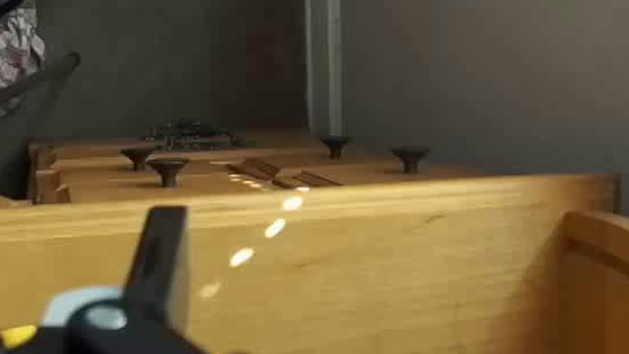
Am I right that the spot at [88, 264] is closer to the camera than the spot at [569, 116], or not? Yes or no?

yes

Can you tell how far the spot at [332, 154] is from the camera?

103.1 cm

Let me check the distance from the spot at [156, 24] to the spot at [556, 49].

79.2 cm

how far the spot at [91, 63] from the spot at [569, 116]

85.1 cm

Work out which of the spot at [556, 49] and the spot at [60, 116] is closer to the camera.

the spot at [556, 49]

